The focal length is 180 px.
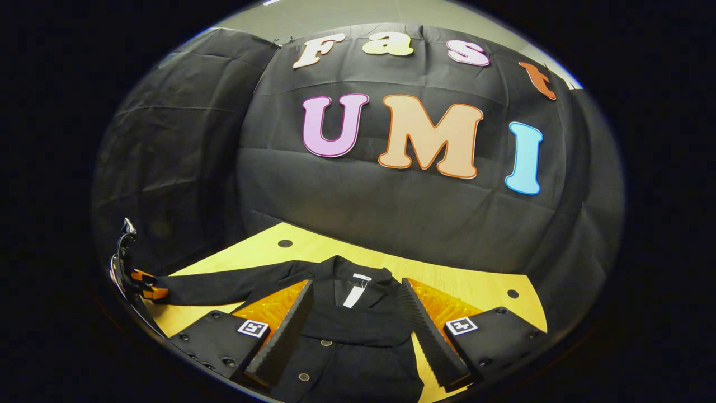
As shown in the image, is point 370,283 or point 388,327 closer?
point 388,327

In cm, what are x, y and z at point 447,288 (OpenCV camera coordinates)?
(29.1, 24.2, 47.8)

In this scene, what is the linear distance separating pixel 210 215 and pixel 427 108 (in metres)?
1.194

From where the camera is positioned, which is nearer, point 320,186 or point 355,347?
point 355,347

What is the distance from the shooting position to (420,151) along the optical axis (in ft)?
1.826

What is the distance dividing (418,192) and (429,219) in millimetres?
117

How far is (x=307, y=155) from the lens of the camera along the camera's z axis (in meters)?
0.716

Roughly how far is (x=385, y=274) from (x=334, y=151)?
0.530 m

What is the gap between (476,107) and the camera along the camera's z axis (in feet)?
1.377

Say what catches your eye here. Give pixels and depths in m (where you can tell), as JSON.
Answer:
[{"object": "white neck label", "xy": [353, 294], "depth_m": 0.449}, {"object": "black corduroy jacket", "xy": [346, 364]}, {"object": "wooden table", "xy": [476, 285], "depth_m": 0.480}]

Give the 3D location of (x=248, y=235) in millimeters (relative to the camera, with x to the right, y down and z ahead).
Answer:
(-662, 116, 1024)

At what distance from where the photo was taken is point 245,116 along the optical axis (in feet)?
2.573

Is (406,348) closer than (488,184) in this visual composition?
Yes

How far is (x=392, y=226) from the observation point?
26.58 inches

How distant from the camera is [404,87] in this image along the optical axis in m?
0.490

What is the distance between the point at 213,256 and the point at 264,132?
2.301 feet

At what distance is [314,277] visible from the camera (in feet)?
1.601

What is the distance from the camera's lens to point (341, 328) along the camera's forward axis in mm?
325
